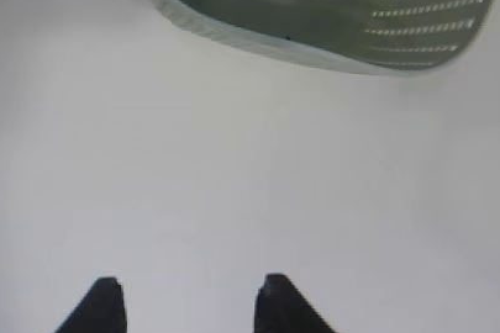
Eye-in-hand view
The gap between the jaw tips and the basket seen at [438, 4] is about 22.8 cm.
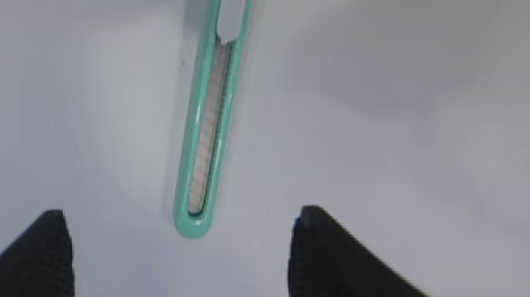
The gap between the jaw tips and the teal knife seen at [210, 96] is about 9.9 cm.
